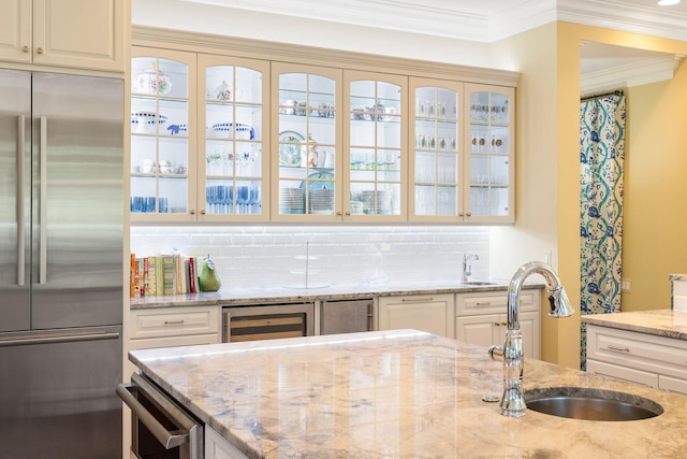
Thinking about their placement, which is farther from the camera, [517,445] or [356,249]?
[356,249]

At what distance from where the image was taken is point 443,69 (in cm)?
513

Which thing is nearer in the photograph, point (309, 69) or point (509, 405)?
point (509, 405)

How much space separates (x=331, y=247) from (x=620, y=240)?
288cm

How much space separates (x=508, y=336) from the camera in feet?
5.37

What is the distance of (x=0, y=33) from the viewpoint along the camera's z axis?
3.28 m

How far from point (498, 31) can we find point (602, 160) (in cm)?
173

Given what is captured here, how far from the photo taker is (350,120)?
4.82 metres

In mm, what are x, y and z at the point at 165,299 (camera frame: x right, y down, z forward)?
(-1034, 406, 3994)

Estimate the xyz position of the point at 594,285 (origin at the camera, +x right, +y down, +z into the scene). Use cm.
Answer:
(234, 52, 641)

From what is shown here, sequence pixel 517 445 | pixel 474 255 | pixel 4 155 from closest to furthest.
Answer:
1. pixel 517 445
2. pixel 4 155
3. pixel 474 255

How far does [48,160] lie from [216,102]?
1298 millimetres

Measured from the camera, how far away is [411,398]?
1.72 meters

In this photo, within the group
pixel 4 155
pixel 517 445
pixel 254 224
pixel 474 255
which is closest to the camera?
pixel 517 445

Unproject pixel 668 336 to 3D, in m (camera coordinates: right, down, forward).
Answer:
(1.45, 0.48, 3.06)

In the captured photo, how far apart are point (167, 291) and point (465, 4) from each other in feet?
9.99

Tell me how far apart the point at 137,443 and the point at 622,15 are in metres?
4.70

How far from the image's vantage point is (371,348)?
239 cm

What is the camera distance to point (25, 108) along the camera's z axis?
3295 millimetres

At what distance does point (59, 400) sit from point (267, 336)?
4.02 ft

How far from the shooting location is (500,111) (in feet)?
17.7

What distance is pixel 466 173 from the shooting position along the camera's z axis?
5.25 meters

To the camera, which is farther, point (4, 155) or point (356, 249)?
point (356, 249)
